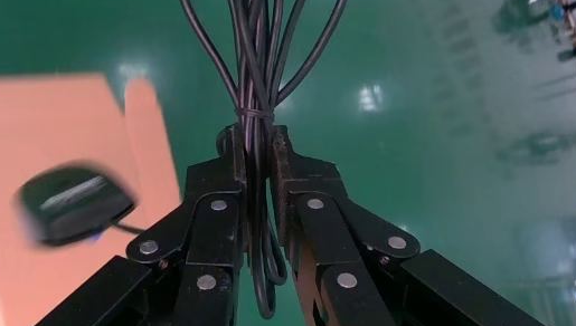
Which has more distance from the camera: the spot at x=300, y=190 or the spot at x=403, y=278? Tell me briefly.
The spot at x=300, y=190, I'd say.

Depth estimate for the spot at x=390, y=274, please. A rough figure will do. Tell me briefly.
Maybe 10 centimetres.

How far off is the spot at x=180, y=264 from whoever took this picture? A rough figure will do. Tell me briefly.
About 10 centimetres.

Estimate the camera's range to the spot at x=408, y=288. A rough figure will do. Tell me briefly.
Estimated at 10 centimetres.

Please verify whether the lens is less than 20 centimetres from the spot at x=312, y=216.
yes

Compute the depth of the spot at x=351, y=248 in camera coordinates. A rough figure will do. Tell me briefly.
Close to 10 centimetres.

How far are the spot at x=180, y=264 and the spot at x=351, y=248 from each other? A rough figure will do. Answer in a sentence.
It's about 4 centimetres.

